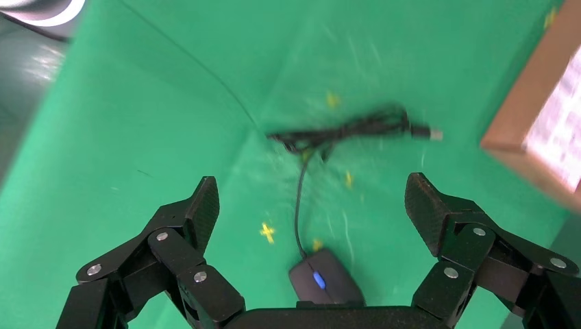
Compared with pixel (227, 29), is the mouse located at (325, 277) farther from the camera? Answer yes or no.
Answer:
Yes.
Judge whether pixel (344, 212) lies more than 70 centimeters away from the camera. Answer yes or no.
Answer:
No.
Which object has the greater depth, pixel (117, 32) or pixel (504, 245)?
Answer:
pixel (117, 32)
So how far is the mouse located at (325, 277) from pixel (255, 256) (centimetres)? No need to be exact. Digits only.
Answer:
8
From where this photo was taken, how far away is pixel (40, 117) (centimetres)? No need to be exact. Digits only.
Answer:
23
Is pixel (101, 202) in excess of 19 centimeters from the lens? Answer yes or no.
Answer:
Yes.
What distance separates pixel (255, 256) from the camera (centimetres)? No need to be exact. Digits only.
Answer:
30
How far is pixel (504, 245) located from pixel (117, 32) (centimetres)? No need to be exact. Digits only.
Answer:
27
